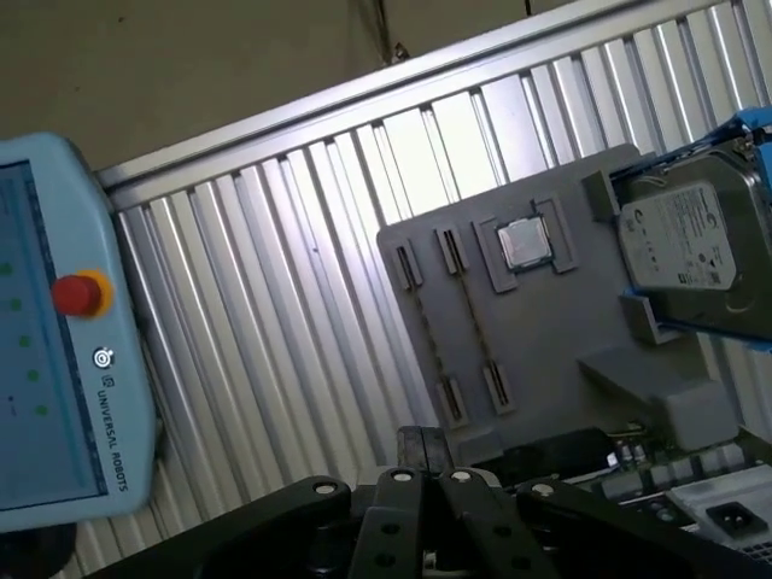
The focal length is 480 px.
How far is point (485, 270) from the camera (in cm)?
36.2
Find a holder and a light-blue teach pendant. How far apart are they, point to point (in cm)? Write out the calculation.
Holder: at (543, 339), depth: about 36.4 cm
Light-blue teach pendant: at (54, 350), depth: about 36.4 cm
Offset across the image: about 37.6 cm
Depth offset = 36.4 - 36.4 = 0.0 cm
Straight-line distance = sqrt(offset across the image^2 + depth offset^2) = sqrt(37.6^2 + 0.0^2) = 37.6 cm
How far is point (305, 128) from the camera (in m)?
0.374
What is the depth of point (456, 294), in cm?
36.5
